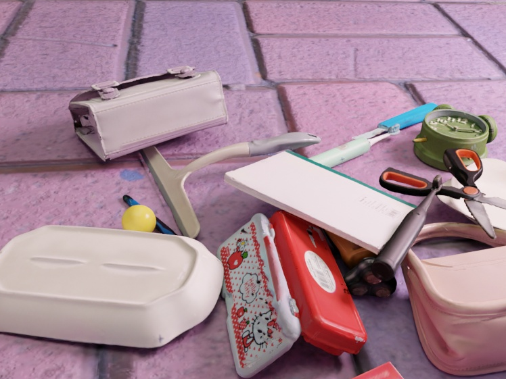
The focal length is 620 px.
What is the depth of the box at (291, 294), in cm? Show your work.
Opposite edges: (255, 214), (286, 352)
Actual size across the view: about 15.3 cm
Size in the image = sqrt((286 - 255)^2 + (352 - 214)^2) = 141 px
Depth = focal length * actual size / size in the image = 620 * 15.3 / 141 = 67.3 cm
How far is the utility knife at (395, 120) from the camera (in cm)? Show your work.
Opposite edges: (353, 139), (436, 105)
Actual size across the view: about 15.2 cm
Size in the image = sqrt((436 - 353)^2 + (139 - 105)^2) = 90 px
Depth = focal length * actual size / size in the image = 620 * 15.2 / 90 = 104.7 cm
